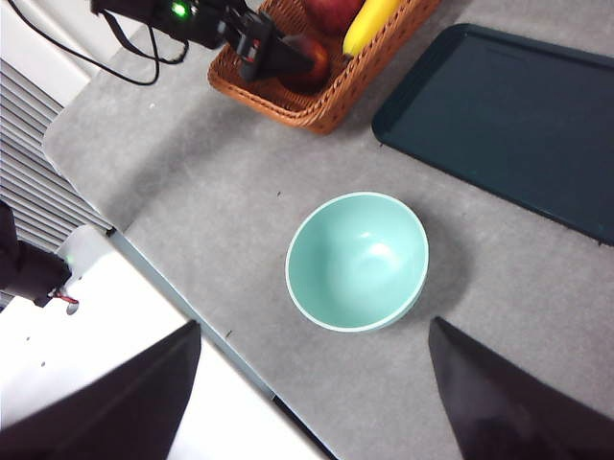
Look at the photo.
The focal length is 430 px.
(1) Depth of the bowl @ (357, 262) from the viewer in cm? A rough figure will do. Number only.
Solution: 40
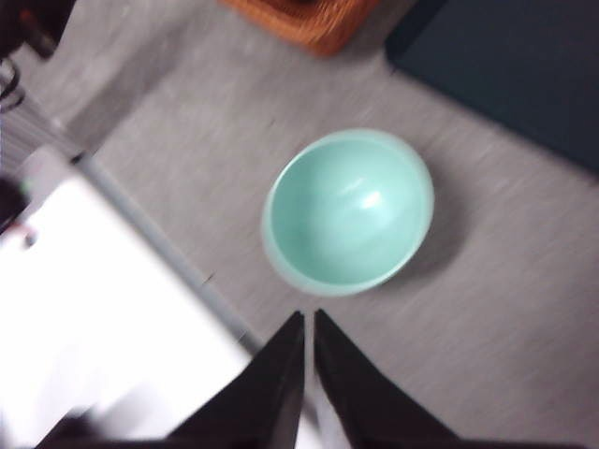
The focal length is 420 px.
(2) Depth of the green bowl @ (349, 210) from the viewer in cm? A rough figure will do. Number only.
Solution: 35
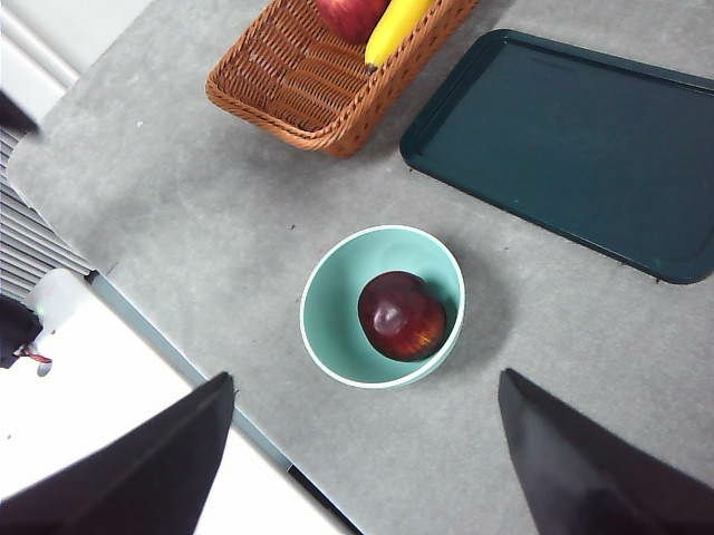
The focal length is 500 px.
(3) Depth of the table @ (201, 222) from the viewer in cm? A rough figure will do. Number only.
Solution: 52
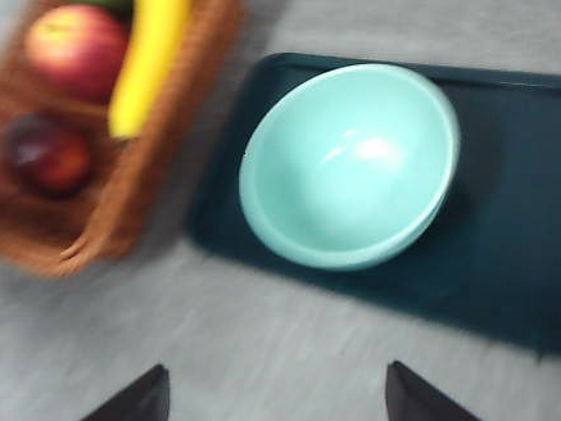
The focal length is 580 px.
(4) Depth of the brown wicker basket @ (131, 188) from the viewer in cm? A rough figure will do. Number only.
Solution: 37
